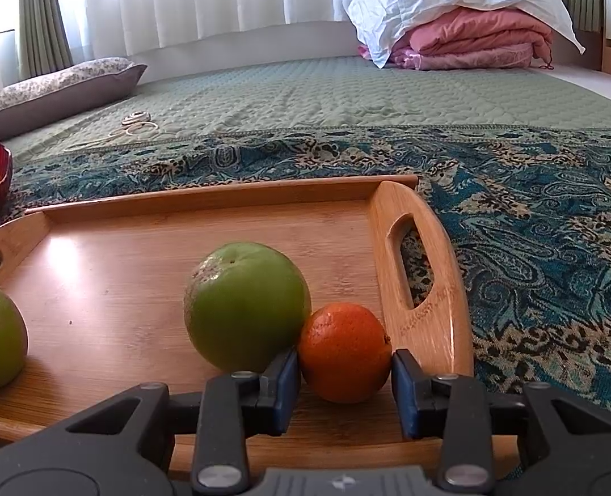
the point at column 595, row 5 distance from viewpoint: 112.6cm.
the point at column 483, row 216 depth from viewpoint: 29.8cm.
distance camera to the point at column 15, row 108: 107.3cm.
farther target (the point at column 406, row 443, the point at column 587, row 28): The point at column 587, row 28.
viewer distance to the point at column 197, row 275: 18.2cm.
the point at column 595, row 5 distance from the point at column 483, row 216: 155.1cm.
camera range to the point at column 522, row 306: 21.3cm.
